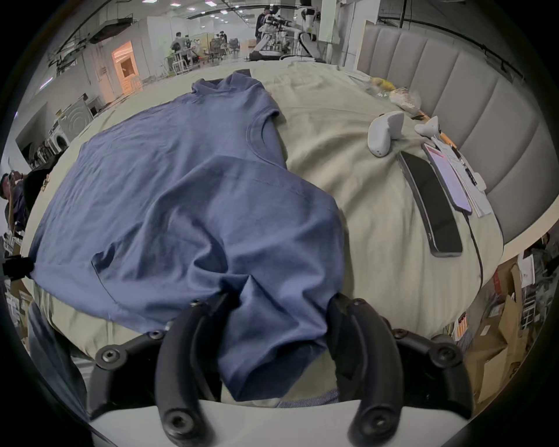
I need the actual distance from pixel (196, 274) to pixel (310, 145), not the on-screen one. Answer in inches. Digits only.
7.3

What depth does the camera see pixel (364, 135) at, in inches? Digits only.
8.5

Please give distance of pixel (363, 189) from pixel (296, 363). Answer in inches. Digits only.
6.6

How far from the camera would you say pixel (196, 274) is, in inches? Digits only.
4.1

